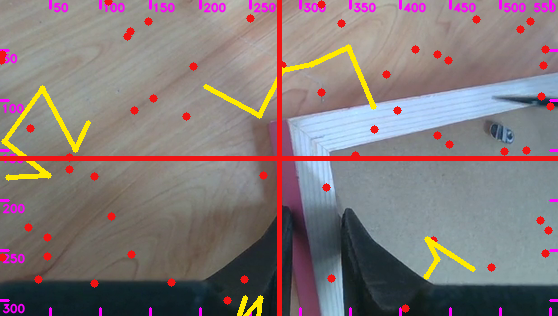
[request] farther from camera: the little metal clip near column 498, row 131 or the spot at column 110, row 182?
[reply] little metal clip near column 498, row 131
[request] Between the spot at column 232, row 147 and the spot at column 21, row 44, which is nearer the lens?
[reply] spot at column 21, row 44
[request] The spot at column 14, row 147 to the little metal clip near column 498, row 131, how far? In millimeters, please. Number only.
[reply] 202
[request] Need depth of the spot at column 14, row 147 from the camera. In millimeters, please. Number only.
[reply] 122
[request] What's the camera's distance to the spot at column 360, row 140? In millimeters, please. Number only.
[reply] 150
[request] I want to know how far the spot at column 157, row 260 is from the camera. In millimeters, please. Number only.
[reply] 138
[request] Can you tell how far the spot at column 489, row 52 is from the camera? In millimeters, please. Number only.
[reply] 199
